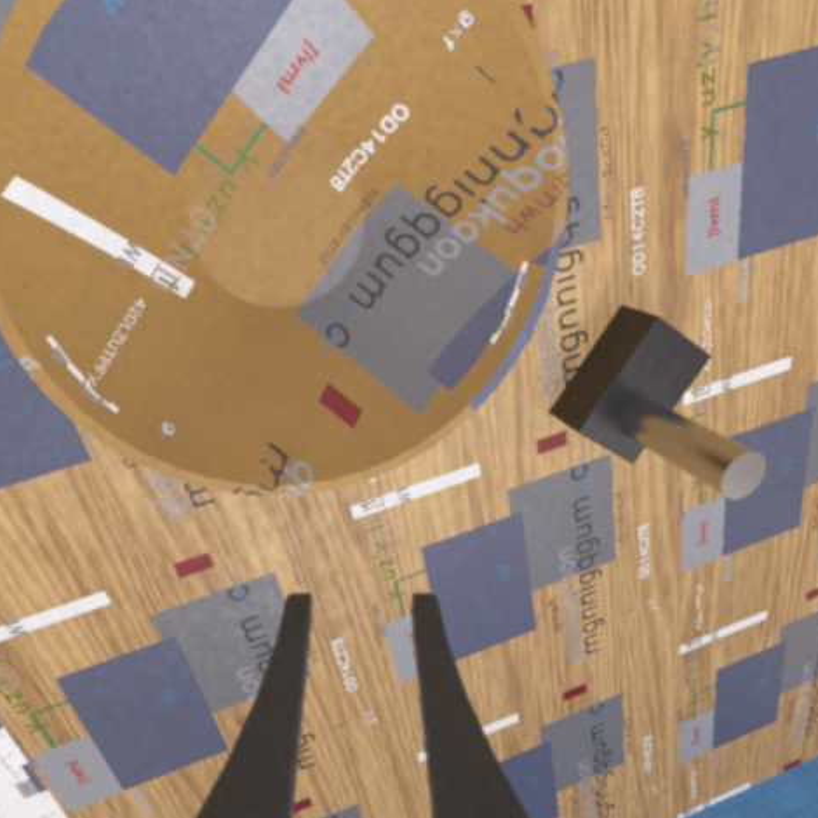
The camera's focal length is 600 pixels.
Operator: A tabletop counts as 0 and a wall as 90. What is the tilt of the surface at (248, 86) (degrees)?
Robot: roughly 36 deg
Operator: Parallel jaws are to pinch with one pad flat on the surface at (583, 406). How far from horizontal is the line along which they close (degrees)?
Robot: roughly 1 deg
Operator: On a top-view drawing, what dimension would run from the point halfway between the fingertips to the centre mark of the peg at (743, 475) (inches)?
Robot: roughly 7 in
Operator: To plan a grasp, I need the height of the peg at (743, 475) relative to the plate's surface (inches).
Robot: roughly 2 in
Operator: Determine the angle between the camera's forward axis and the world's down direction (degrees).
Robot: roughly 29 deg
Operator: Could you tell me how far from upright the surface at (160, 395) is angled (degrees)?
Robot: roughly 50 deg
